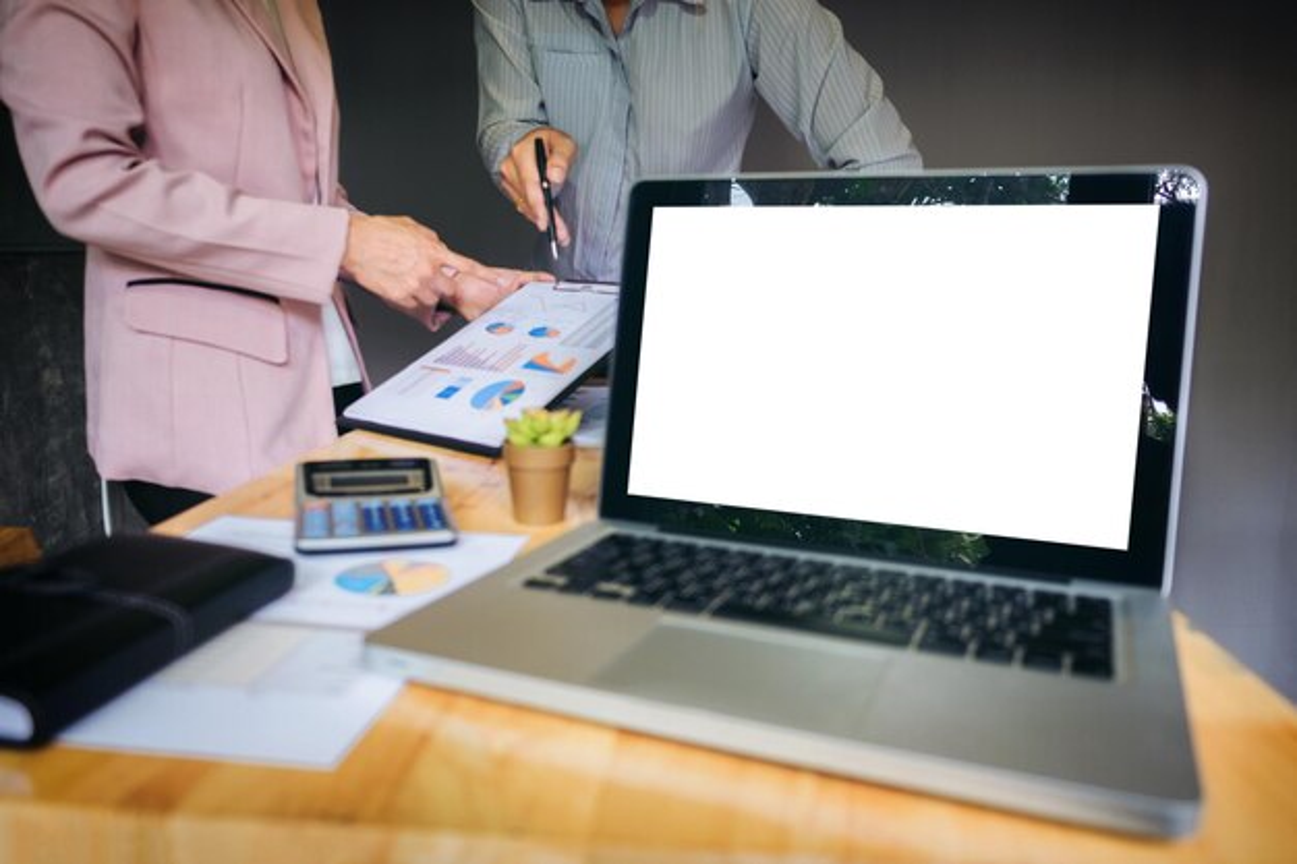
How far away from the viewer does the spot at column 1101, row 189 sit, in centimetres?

71.3 cm

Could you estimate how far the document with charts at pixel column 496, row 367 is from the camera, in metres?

1.114 m

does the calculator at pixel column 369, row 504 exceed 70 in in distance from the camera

no

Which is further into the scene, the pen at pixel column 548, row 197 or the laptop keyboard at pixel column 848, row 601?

the pen

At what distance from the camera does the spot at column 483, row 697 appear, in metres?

0.620 m

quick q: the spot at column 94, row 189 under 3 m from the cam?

yes

